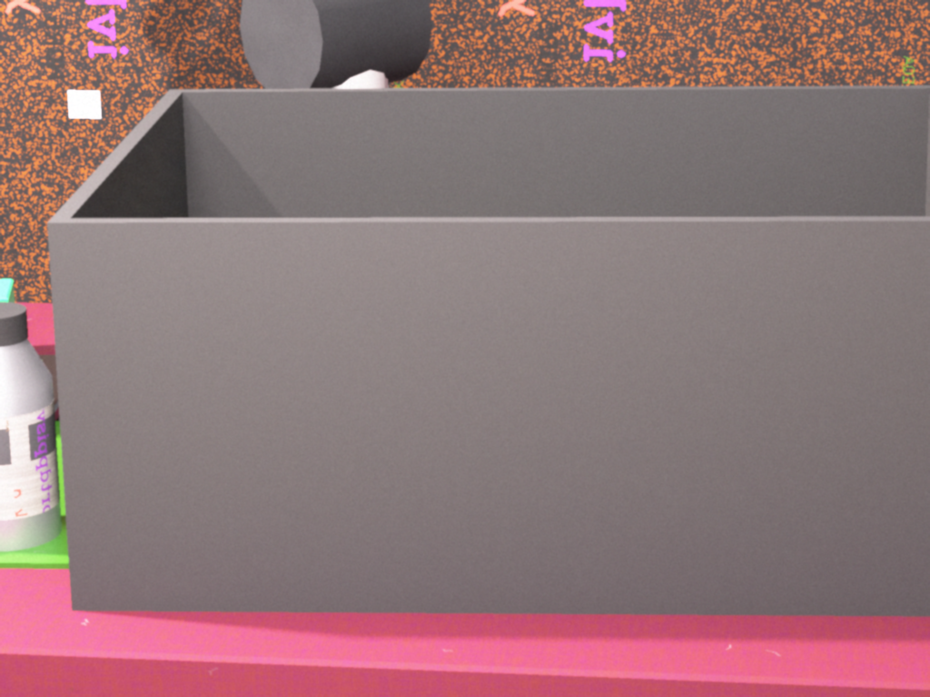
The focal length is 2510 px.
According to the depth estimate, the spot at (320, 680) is 1.018 m from the camera.
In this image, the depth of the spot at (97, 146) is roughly 1.785 m.
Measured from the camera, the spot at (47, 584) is 1.102 m away.
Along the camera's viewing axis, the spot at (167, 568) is 1.064 m out.
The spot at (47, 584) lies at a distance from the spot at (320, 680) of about 0.153 m.
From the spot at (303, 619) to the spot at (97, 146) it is 0.795 m.
